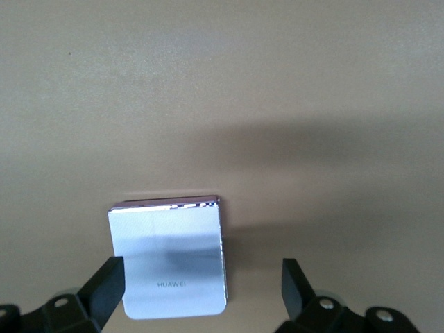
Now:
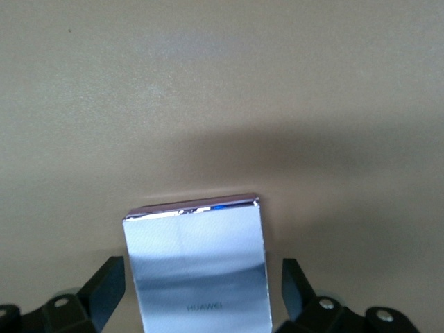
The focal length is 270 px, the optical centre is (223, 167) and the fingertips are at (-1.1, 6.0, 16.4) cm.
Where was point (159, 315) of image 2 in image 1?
[134, 288]
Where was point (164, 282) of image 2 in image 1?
[140, 263]
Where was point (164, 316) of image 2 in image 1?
[139, 289]
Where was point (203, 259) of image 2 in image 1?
[171, 246]
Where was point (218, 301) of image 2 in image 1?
[183, 279]
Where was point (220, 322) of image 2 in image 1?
[184, 295]
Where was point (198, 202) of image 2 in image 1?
[170, 200]
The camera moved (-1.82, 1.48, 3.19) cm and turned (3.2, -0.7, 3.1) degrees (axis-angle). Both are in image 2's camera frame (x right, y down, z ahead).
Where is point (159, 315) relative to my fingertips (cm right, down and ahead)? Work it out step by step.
Same point in image 1: (134, 288)
Lens distortion: small
Corrected for the turn = (134, 288) rotated by (-3.2, 0.7, -3.1) degrees = (142, 311)
Parallax in x = 142 - 159 = -17 px
Pixels from centre = 142 - 223 = -81 px
Depth = (focal length * move right - pixels from centre * move ahead) / parallax = (270 * (-1.82) - (-81) * 3.19) / (-17) = (-491.4 - (-258.39)) / (-17) = -233.01 / (-17) = 13.7 cm
Right of the camera = (x - centre x) * depth / focal length = (159 - 223) * 13.7 / 270 = -3.2 cm
Down from the camera = (y - centre y) * depth / focal length = (315 - 167) * 13.7 / 270 = 7.5 cm
From the fingertips = (right, down, depth) - fingertips = (-3.2, 7.5, 13.7) - (-1.1, 6.0, 16.4) = (-2.1, 1.5, -2.7) cm
If I closed now, would that point be between the fingertips? maybe
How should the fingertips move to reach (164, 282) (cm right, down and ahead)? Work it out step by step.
Same point in image 1: (140, 263)
Lens distortion: small, but the point shifts too little to triangulate reliably
Depth: about 14.4 cm
Right of the camera = (x - centre x) * depth / focal length = (164 - 223) * 14.4 / 270 = -3.1 cm
Down from the camera = (y - centre y) * depth / focal length = (282 - 167) * 14.4 / 270 = 6.1 cm
From the fingertips = (right, down, depth) - fingertips = (-3.1, 6.1, 14.4) - (-1.1, 6.0, 16.4) = (-2.0, 0.1, -2.0) cm
If I closed now, would that point be between the fingertips? maybe
